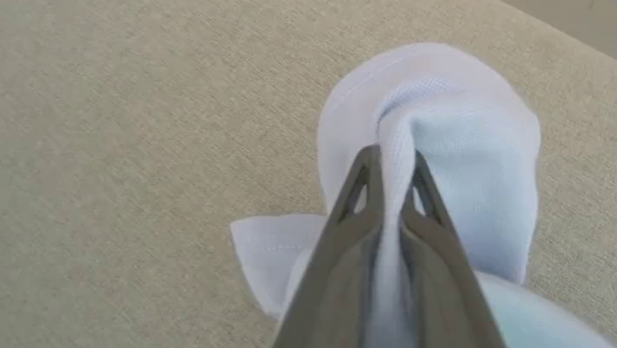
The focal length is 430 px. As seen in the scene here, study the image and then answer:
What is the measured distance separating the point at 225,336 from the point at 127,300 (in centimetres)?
5.8

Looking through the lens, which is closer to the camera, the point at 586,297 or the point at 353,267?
the point at 353,267

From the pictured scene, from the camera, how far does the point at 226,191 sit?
0.256 metres

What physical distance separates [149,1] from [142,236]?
174 mm

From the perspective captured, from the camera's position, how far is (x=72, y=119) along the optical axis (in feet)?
0.958

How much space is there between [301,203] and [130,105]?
0.132 meters

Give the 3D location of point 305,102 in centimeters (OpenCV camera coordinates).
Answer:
(-0.2, -4.5, 26.9)

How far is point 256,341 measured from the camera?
0.227m

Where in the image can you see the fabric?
(444,129)

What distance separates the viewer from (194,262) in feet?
0.808

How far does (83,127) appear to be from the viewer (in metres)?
0.288

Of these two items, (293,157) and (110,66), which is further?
(110,66)

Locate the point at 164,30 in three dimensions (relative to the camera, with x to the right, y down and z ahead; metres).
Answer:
(-0.101, -0.101, 0.306)

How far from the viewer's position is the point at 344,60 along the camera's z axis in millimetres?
277

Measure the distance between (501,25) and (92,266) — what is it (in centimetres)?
30.4

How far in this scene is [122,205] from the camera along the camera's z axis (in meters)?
0.265

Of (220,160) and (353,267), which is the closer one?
(353,267)

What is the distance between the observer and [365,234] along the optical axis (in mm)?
76
